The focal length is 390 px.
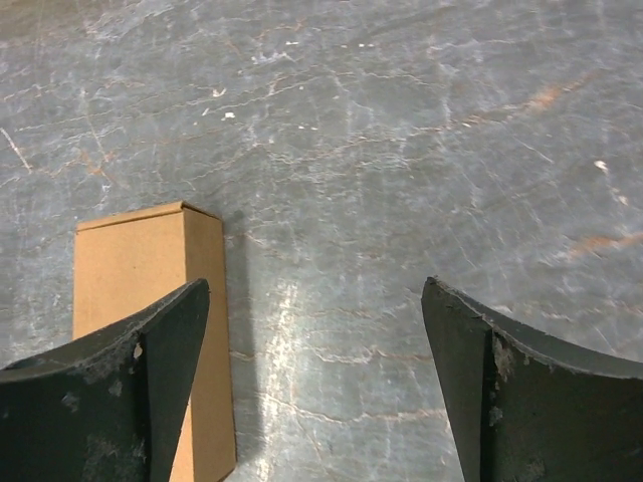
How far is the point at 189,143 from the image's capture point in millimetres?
326

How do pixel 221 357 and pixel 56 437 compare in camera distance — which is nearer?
pixel 56 437

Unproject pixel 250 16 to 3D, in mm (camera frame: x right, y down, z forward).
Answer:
(-58, -190, 329)

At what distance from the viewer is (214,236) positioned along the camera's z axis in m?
0.29

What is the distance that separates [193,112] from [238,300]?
0.536 ft

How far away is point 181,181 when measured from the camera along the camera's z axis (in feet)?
1.06

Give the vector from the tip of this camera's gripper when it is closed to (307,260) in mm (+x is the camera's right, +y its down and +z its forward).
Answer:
(-6, -5, 134)

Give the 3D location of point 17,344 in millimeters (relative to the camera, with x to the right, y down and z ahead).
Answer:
(-267, 91, 343)

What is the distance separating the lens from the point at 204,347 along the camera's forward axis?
0.26 metres

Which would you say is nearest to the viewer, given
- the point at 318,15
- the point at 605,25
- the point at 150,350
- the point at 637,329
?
the point at 150,350

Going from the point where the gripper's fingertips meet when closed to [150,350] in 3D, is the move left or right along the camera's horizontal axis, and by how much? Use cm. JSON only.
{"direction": "left", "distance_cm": 4.1}

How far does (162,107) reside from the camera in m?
0.34

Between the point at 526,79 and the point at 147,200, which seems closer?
the point at 526,79

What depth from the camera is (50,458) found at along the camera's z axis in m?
0.07

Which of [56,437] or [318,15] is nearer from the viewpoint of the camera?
[56,437]

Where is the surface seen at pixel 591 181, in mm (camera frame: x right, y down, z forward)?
(170, -38, 243)

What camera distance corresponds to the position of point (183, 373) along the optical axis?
0.12 m

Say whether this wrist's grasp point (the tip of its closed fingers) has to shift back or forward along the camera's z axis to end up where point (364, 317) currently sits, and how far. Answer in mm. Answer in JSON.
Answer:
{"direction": "forward", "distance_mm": 118}

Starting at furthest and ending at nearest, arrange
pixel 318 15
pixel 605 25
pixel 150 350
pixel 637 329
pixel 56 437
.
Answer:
pixel 318 15, pixel 605 25, pixel 637 329, pixel 150 350, pixel 56 437

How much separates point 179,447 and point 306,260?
0.14 metres

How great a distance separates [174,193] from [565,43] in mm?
305

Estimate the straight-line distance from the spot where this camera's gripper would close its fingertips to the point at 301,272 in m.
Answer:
0.14

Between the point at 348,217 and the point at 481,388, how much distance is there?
191 mm

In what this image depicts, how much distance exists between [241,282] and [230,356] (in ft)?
0.18

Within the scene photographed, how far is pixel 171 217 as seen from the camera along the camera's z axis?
259 millimetres

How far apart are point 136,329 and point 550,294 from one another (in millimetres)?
236

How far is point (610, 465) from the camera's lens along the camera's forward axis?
0.197 ft
